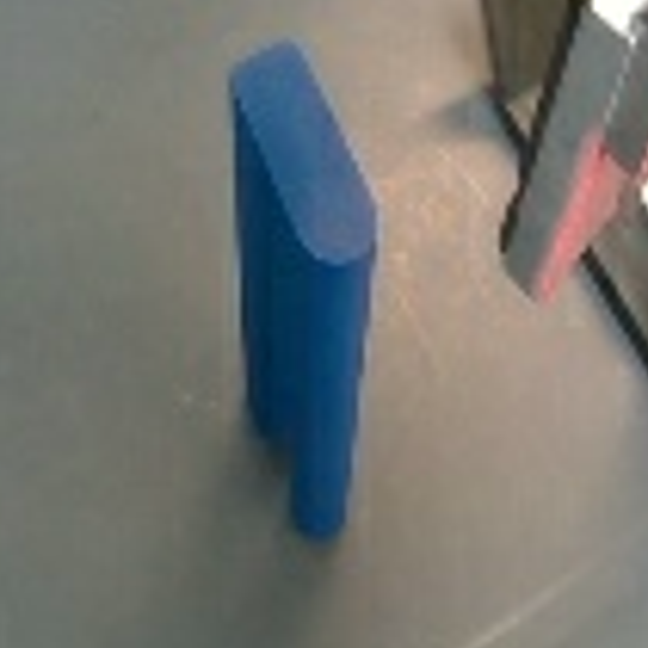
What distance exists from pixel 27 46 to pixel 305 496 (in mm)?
156

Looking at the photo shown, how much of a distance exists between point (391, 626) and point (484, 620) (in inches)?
0.91

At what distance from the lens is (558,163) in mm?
119

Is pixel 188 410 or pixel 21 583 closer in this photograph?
pixel 21 583

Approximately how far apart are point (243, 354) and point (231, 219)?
1.39 inches

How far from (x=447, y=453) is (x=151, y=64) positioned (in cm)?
13.5

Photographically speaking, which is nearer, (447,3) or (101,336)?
(101,336)

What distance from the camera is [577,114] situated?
11.4cm

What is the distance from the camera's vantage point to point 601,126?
11.3 cm

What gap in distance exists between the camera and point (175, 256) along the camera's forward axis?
28.4cm

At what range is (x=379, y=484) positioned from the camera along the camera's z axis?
26.1 centimetres

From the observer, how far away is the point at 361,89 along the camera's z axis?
31.1 cm

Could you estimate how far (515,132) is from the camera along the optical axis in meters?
0.302

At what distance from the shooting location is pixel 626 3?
0.105 metres

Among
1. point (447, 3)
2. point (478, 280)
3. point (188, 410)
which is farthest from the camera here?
point (447, 3)

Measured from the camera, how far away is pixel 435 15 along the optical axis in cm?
32.5

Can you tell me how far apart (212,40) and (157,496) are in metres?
0.121

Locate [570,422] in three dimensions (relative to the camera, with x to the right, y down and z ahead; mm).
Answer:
(66, 19, 271)

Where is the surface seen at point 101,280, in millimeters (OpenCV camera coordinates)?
(-65, -10, 280)

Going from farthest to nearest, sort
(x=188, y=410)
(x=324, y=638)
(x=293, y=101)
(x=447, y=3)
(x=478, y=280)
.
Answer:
(x=447, y=3) > (x=478, y=280) > (x=188, y=410) > (x=324, y=638) > (x=293, y=101)

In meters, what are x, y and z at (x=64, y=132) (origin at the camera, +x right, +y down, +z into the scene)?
(-0.082, -0.046, 0.299)

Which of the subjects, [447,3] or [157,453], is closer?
[157,453]

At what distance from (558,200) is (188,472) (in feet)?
0.518
